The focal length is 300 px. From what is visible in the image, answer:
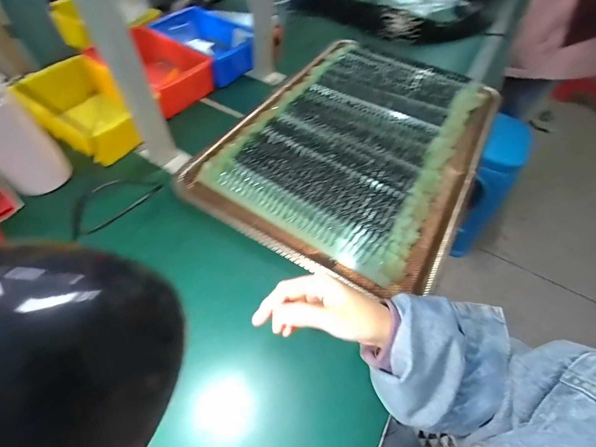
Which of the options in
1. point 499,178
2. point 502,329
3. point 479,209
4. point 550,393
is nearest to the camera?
point 550,393

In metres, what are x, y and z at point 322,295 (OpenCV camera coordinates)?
(0.022, 0.067, 0.277)

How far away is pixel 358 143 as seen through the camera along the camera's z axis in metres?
0.491

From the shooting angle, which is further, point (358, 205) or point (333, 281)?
point (358, 205)

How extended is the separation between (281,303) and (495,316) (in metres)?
0.227

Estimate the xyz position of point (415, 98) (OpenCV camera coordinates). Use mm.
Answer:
(227, -241, 579)

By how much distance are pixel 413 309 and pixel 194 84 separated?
20.23 inches

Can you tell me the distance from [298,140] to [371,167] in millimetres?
123

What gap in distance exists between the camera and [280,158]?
1.492 ft

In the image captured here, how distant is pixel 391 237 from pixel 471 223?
3.224 ft

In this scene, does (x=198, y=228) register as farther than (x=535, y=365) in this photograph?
Yes

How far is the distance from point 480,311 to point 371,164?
0.247 m

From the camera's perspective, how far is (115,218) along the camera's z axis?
41.4cm

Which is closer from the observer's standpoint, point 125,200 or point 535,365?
point 535,365

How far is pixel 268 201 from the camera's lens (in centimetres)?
42.6

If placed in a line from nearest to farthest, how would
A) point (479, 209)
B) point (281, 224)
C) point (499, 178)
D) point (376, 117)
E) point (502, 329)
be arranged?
point (502, 329), point (281, 224), point (376, 117), point (499, 178), point (479, 209)

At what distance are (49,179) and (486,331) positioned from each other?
58.1cm

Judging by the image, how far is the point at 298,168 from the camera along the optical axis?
1.464ft

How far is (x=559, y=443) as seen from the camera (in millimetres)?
210

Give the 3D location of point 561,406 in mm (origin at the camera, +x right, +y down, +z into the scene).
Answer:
(216, 150, 246)

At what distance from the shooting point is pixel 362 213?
16.14 inches

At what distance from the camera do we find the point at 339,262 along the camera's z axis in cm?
39.1

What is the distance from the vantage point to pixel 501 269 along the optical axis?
1.292 meters
